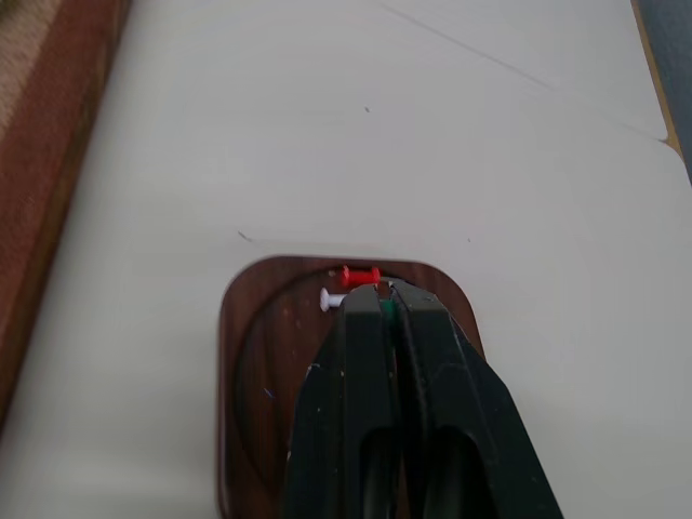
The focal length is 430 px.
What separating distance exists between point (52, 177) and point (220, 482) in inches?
3.99

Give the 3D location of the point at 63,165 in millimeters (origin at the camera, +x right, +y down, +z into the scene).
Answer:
(-86, -29, 131)

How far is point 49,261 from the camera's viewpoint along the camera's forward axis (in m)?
0.122

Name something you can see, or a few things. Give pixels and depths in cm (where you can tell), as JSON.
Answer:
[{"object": "red pin", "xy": [360, 277]}, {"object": "white pin", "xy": [331, 300]}, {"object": "dark reddish-brown tray", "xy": [260, 400], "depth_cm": 12.0}]

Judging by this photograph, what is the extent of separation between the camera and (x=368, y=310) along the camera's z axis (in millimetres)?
78

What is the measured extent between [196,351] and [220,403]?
0.066 feet

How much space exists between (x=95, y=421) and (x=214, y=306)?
0.045 m

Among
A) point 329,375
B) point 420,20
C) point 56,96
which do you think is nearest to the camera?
point 329,375

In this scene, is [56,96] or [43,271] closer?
[43,271]

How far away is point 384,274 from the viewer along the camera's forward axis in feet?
0.502

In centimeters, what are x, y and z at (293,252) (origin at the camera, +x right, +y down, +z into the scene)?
(-1.7, -0.3, 15.7)

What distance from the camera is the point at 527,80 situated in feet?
0.899

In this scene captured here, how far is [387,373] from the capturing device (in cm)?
6.4

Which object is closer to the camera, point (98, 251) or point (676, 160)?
point (98, 251)

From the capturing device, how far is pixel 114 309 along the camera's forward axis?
0.409ft

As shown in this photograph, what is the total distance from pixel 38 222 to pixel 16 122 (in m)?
0.039

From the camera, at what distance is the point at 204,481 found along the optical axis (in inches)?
4.49

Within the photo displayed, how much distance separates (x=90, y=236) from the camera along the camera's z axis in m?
0.132
